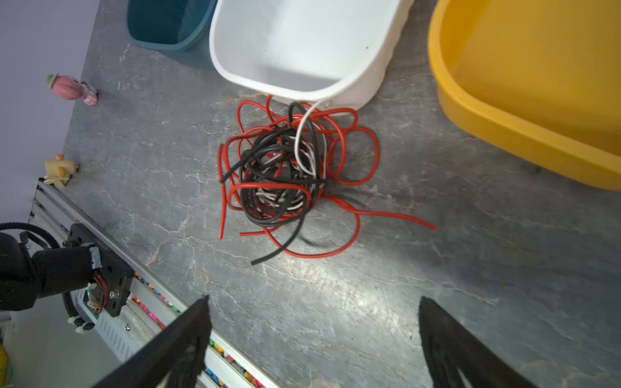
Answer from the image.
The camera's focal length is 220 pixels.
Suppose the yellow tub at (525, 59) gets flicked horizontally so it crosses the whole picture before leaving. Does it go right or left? left
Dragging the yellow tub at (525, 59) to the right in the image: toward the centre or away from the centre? away from the centre
